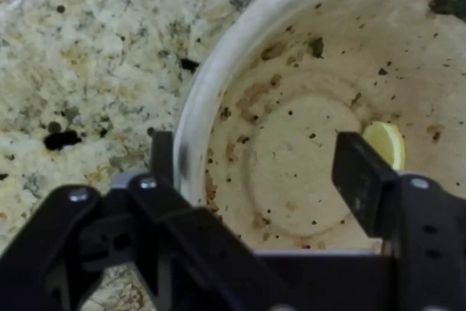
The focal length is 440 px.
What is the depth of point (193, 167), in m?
0.168
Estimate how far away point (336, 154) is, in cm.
16.4
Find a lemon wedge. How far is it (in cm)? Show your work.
Location: (381, 134)
Edge pixels: (371, 123), (405, 159)
Size in the image = √((405 − 371)² + (159 − 123)²) = 50 px
Actual size ≈ 2.6 cm
Depth = focal length × actual size / size in the image = 440 × 2.6 / 50 = 22.9 cm
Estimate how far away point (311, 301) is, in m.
0.082
